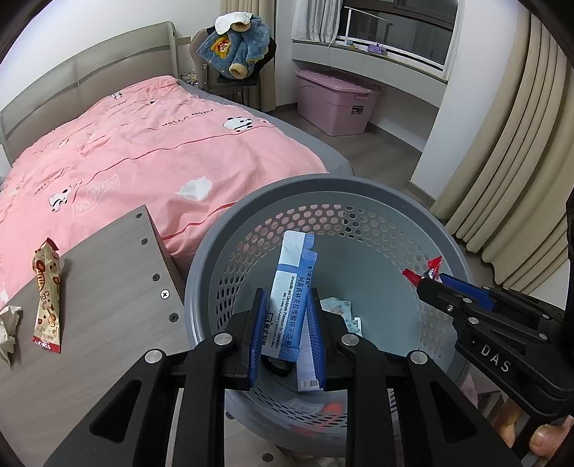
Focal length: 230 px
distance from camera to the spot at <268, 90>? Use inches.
Roughly 69.1 in.
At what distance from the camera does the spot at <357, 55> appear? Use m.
I'd say 1.230 m.
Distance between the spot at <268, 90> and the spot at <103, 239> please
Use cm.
It's about 202.8 cm.
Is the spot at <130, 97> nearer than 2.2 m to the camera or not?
Yes.
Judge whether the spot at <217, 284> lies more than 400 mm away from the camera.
No.
